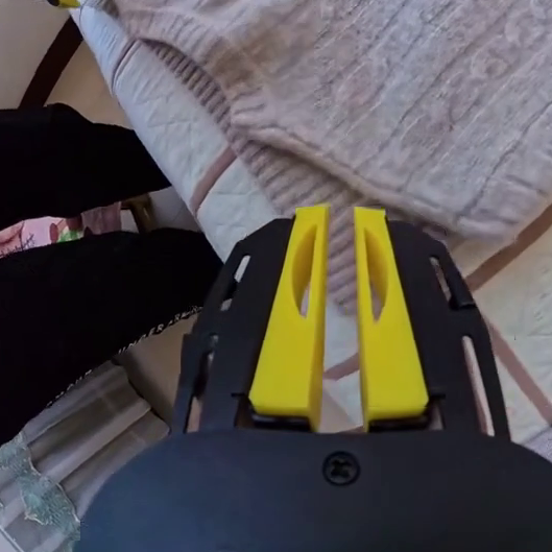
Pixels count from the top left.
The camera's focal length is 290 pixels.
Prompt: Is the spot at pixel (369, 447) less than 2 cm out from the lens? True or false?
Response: false

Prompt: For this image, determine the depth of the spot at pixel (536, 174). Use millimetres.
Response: 104 mm, roughly.

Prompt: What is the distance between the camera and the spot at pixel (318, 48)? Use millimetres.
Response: Its depth is about 142 mm.

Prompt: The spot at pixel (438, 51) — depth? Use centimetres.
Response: I'd estimate 11.4 cm.

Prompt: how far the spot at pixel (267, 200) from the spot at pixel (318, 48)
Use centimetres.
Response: About 10.1 cm.

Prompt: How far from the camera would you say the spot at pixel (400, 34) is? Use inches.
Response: It's roughly 4.7 in from the lens.

